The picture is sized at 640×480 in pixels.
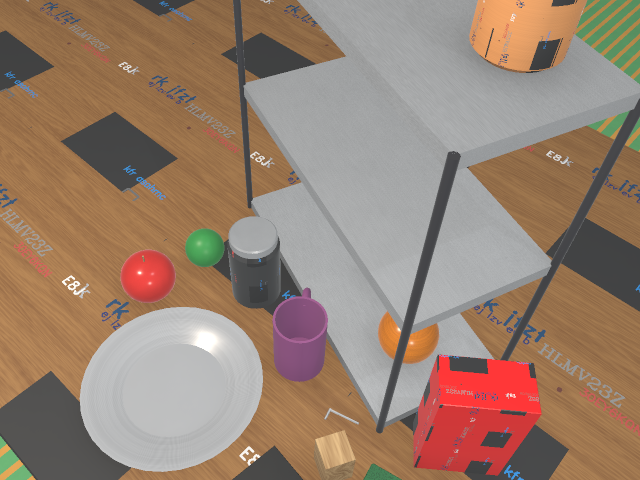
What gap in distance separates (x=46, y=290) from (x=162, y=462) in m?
0.324

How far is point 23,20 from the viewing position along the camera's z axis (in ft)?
4.379

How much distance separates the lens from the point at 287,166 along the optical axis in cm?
108.3

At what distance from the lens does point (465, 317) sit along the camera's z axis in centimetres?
90.0

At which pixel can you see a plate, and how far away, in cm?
(171, 389), 80.8 cm

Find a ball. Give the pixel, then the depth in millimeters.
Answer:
(204, 247), 898 millimeters

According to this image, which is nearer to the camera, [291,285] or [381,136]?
[381,136]

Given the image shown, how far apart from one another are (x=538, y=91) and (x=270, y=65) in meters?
0.859

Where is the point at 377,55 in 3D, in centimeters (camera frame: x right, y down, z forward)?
(4.6, -14.8, 50.8)

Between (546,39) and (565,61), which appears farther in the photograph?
(565,61)

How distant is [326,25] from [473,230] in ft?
0.903

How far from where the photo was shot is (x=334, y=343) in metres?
0.845

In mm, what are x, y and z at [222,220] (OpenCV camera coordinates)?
(-154, -31, 999)

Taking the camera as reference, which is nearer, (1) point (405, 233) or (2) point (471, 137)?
(2) point (471, 137)

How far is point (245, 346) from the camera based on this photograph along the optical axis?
836 mm

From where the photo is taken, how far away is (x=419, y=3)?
0.561 meters

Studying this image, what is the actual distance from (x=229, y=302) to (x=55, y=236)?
0.297m

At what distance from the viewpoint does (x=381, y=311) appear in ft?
2.890

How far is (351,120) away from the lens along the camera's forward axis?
2.619ft
